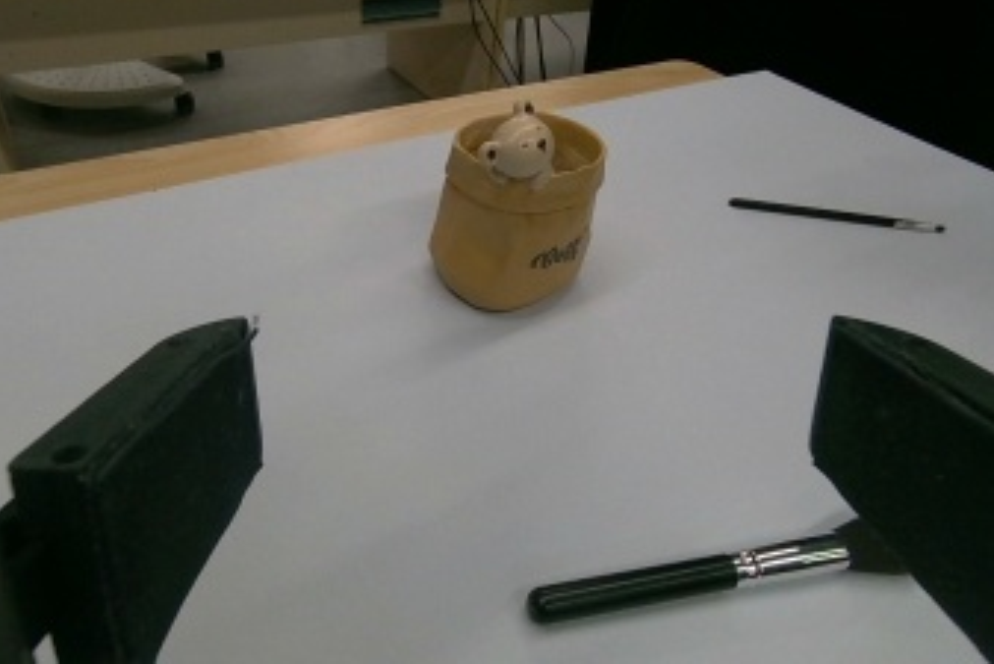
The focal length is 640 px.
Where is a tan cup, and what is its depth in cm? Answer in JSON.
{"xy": [508, 240], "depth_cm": 30.1}
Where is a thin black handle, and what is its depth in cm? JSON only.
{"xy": [659, 582], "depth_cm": 21.7}
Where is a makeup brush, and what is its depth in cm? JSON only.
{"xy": [847, 550], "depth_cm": 23.0}
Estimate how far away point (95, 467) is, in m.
0.060
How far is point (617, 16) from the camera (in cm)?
148.4
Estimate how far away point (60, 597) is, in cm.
6.2
